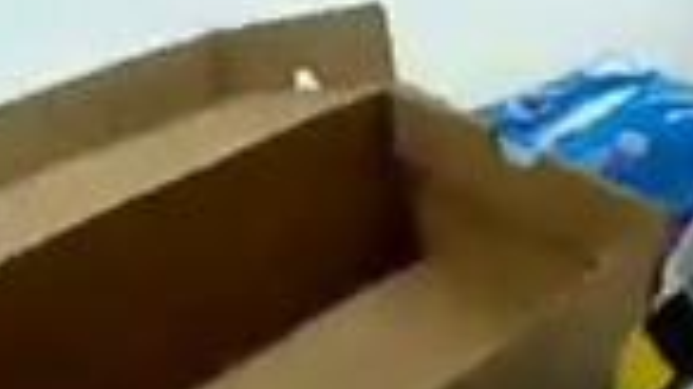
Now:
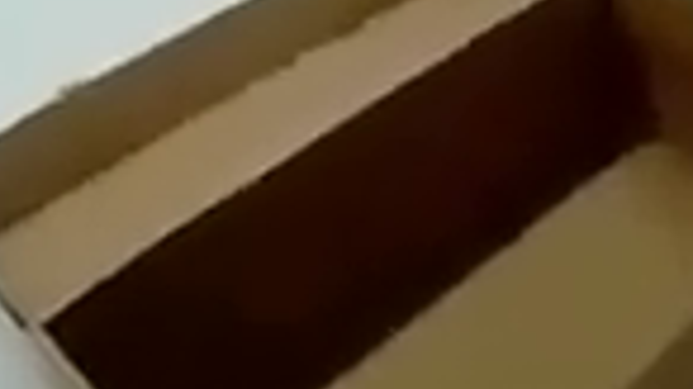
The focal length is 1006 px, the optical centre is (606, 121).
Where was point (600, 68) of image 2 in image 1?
[375, 187]
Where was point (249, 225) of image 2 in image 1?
[16, 291]
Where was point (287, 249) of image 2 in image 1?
[51, 319]
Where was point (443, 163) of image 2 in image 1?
[210, 259]
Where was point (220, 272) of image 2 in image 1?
out of view
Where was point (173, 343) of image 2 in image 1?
out of view
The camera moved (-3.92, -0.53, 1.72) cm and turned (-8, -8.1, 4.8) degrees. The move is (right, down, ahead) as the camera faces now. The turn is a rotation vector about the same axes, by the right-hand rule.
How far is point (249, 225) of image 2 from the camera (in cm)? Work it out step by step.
Match in image 1: (16, 291)
Lens distortion: too large to triangulate
Depth by eye: about 33.3 cm
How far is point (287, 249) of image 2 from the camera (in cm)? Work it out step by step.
Match in image 1: (51, 319)
Lens distortion: too large to triangulate
Depth by eye: about 34.9 cm
